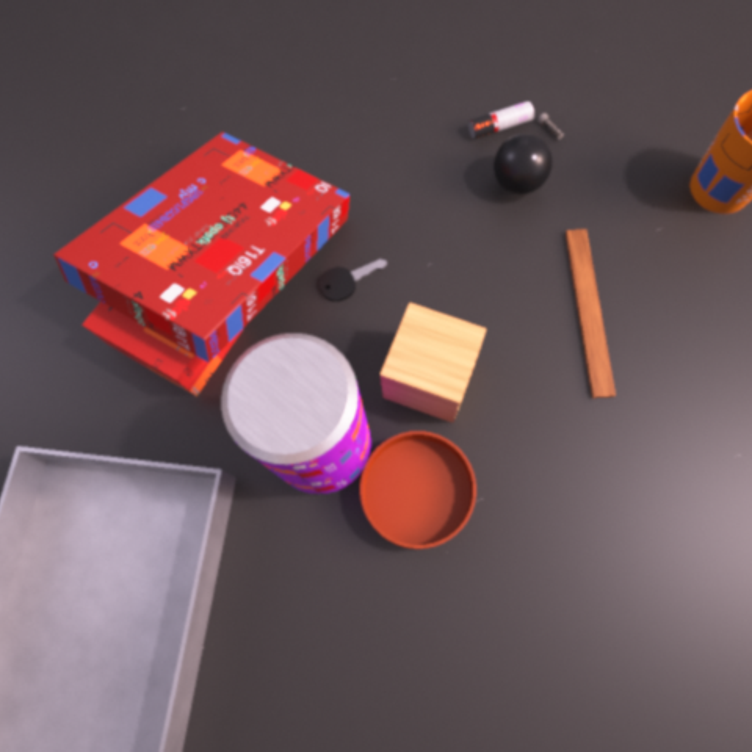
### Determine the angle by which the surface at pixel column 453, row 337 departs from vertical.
90 degrees

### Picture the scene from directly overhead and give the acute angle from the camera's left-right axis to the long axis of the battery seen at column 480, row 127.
20 degrees

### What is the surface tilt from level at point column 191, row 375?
89 degrees

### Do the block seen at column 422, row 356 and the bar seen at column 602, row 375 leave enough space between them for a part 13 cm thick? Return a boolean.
False

